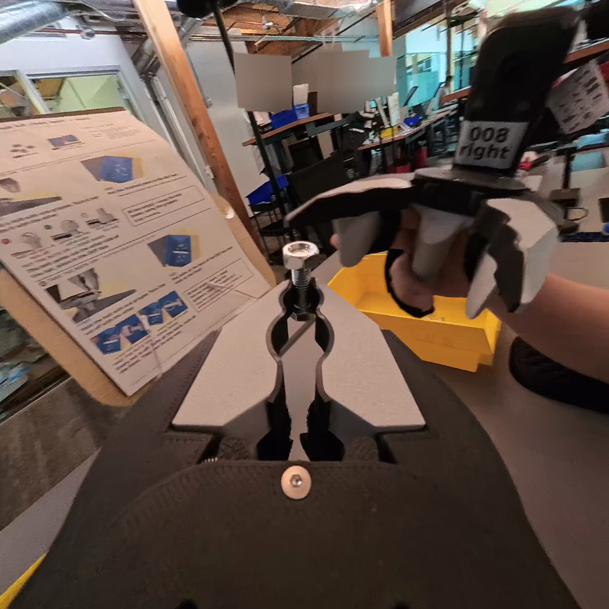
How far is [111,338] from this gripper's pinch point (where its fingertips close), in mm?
333

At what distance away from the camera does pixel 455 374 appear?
40.0 cm

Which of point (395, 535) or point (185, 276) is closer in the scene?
point (395, 535)

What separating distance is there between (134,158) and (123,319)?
10.25 inches

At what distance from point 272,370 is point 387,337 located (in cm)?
4.3

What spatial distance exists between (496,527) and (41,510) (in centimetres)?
63.8

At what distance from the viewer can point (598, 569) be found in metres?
0.215

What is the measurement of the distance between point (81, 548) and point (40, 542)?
0.543m

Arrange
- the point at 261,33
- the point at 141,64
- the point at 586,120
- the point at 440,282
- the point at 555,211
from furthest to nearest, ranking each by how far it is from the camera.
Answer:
the point at 261,33 → the point at 141,64 → the point at 586,120 → the point at 440,282 → the point at 555,211

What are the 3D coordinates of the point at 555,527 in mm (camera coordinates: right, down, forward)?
(236, 210, 240)

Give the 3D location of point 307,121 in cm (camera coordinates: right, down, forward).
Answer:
(2.2, -151.1, 210.3)

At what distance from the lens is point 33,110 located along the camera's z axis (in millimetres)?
2773

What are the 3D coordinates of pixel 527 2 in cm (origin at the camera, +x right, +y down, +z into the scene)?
(344.7, -467.6, 395.9)

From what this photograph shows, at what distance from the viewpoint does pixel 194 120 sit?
2546 millimetres

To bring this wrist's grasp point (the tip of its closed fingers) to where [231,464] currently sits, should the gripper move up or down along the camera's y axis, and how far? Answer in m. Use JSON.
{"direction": "down", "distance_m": 0.048}

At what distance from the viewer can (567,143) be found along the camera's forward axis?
1248 mm

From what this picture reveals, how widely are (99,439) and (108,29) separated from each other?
13.943 ft

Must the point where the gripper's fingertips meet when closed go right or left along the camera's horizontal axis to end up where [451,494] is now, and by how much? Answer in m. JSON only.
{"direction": "right", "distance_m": 0.030}

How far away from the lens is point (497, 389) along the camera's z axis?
0.362m

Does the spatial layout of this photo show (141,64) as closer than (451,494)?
No

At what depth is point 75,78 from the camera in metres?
3.131

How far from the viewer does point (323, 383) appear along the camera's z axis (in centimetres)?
7.5

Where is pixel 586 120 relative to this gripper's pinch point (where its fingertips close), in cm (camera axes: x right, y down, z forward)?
(221.7, -143.5, 185.5)

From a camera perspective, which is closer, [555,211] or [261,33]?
[555,211]

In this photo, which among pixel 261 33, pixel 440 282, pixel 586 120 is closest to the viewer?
pixel 440 282

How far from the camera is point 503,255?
0.109m

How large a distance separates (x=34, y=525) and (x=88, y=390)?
0.860 feet
